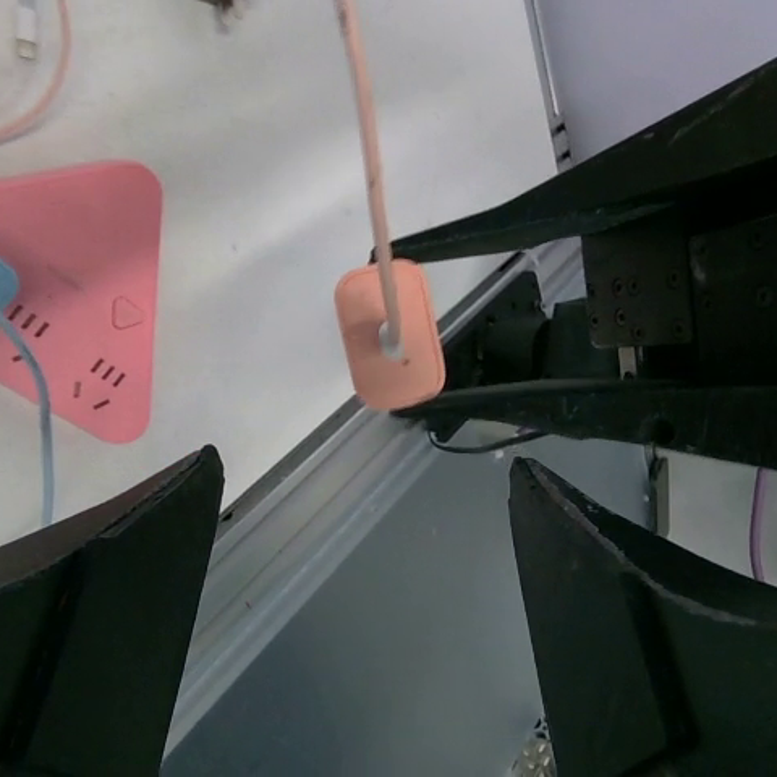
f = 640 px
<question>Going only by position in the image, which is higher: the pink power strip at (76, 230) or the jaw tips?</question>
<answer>The pink power strip at (76, 230)</answer>
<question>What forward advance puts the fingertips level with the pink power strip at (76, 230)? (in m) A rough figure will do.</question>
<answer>Around 0.15m</answer>
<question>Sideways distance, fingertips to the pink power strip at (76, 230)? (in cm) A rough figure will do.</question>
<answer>Left: 13cm</answer>
